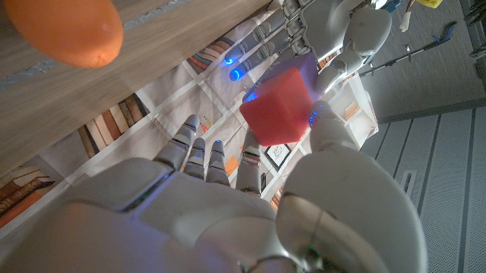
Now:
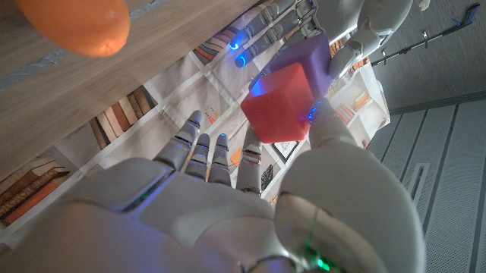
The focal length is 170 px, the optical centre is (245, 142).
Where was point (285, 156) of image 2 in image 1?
[278, 164]
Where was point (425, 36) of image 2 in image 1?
[408, 50]
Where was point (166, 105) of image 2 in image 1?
[159, 113]
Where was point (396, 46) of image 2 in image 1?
[382, 59]
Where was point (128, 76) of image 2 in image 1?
[120, 84]
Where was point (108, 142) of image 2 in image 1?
[98, 150]
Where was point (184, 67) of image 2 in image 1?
[177, 75]
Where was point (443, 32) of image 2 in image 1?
[424, 47]
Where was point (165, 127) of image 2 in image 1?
[157, 136]
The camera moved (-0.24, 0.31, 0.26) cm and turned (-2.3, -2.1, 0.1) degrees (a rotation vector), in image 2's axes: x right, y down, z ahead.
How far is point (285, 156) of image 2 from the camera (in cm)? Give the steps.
Same point in image 1: (278, 164)
Lens distortion: small
Corrected for the turn = (278, 164) rotated by (2.3, 2.1, -0.1) degrees = (284, 157)
Disparity in x = 284 − 285 = -1 px, too small to triangulate
Estimated depth ≈ 67.4 cm
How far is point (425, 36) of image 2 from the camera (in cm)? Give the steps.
Same point in image 1: (408, 50)
Lens distortion: small, but non-square pixels can throw off triangulation
Estimated depth ≈ 130.9 cm
